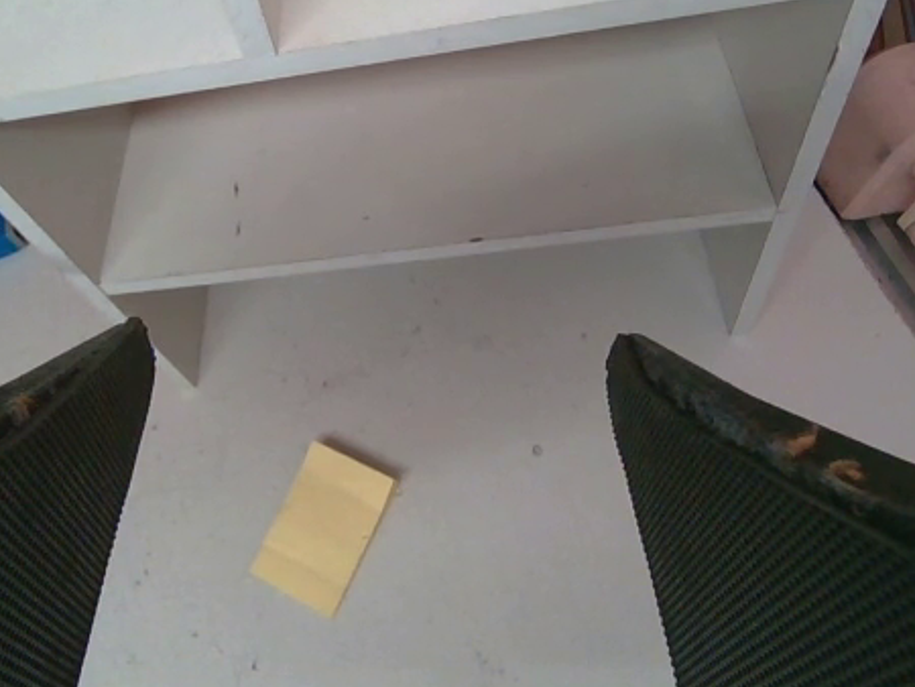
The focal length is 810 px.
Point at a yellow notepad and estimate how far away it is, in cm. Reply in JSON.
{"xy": [334, 507], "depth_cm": 42.5}
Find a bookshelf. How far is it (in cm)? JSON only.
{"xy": [560, 1], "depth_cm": 25.1}
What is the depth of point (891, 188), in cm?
44.4
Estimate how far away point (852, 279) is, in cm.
44.3
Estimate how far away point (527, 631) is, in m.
0.382
